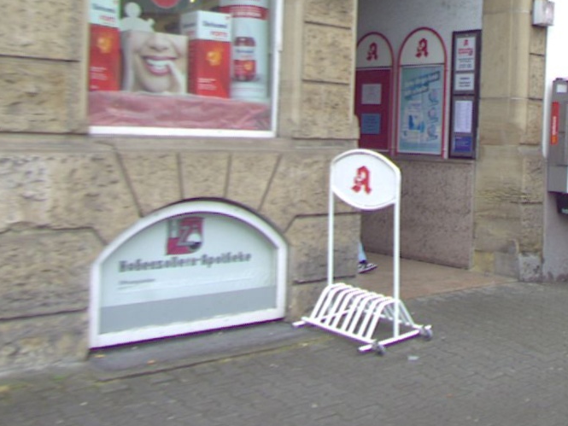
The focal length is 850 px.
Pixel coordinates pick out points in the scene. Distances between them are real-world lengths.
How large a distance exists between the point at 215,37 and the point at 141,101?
2.46ft

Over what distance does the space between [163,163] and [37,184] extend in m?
0.79

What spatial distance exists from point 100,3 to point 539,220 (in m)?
4.47

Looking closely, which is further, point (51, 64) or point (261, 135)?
point (261, 135)

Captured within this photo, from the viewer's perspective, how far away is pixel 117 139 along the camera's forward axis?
17.0ft

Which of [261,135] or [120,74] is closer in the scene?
[120,74]

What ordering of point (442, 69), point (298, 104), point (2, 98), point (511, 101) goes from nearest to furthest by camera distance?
point (2, 98), point (298, 104), point (511, 101), point (442, 69)

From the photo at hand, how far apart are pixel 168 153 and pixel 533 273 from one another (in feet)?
13.0

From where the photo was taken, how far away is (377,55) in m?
9.02

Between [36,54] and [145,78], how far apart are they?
2.79ft

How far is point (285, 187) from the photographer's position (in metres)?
5.89

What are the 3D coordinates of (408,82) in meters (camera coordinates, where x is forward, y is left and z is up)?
(8.67, -1.31, 1.30)

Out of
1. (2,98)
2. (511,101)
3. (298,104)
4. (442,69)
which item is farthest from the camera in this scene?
(442,69)

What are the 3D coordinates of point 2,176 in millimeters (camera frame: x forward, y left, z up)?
(4725, 1501, 198)

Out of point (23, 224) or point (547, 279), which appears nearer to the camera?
point (23, 224)

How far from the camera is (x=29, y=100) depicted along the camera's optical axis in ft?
15.9

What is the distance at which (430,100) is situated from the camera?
8455 millimetres

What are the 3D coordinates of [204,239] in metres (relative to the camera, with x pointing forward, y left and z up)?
(5.72, 0.51, -0.16)

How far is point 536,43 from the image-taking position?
298 inches

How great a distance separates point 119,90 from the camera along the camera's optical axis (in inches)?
216

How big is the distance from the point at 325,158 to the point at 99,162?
5.62 ft

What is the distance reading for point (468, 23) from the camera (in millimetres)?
8022

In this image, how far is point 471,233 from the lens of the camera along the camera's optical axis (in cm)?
807
